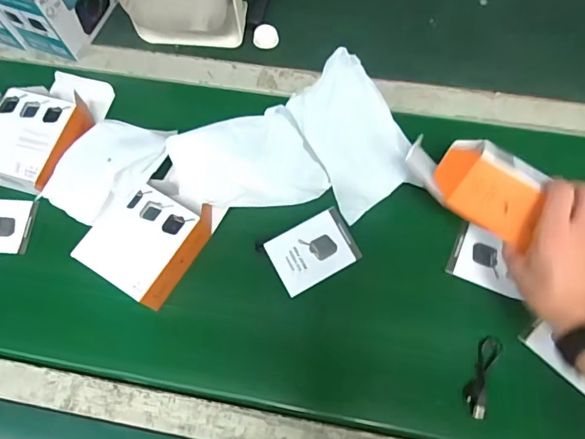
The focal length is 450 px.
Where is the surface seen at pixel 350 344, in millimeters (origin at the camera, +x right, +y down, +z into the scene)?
(70, 150, 536)

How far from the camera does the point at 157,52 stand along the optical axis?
26.05 inches

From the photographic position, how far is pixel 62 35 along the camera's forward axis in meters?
0.614

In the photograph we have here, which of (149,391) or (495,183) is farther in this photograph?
(149,391)

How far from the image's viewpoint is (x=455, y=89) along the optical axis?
61.8 cm

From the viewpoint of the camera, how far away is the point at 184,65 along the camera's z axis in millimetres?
650

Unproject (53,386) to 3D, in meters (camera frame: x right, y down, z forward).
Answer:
(-0.266, 0.187, 0.499)

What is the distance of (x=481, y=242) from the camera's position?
0.543 metres

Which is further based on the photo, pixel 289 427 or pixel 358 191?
pixel 358 191

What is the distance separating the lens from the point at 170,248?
19.29 inches

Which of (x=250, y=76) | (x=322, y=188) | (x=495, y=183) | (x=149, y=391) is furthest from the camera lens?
(x=250, y=76)

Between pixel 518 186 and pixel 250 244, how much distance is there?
0.303m

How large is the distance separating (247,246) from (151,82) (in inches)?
11.34

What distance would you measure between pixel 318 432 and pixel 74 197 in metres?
0.356

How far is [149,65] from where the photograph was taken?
65.9 centimetres

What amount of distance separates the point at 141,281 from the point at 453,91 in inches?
18.68

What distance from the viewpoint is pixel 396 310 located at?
53.6cm

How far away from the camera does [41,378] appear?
501 millimetres

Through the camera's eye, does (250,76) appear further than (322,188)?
Yes

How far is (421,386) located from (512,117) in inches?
14.61

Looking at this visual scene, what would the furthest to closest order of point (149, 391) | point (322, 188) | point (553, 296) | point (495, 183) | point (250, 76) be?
point (250, 76) → point (322, 188) → point (149, 391) → point (495, 183) → point (553, 296)

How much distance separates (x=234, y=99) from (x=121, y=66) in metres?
0.173

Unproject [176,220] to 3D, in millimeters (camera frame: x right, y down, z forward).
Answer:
(-129, 1, 500)
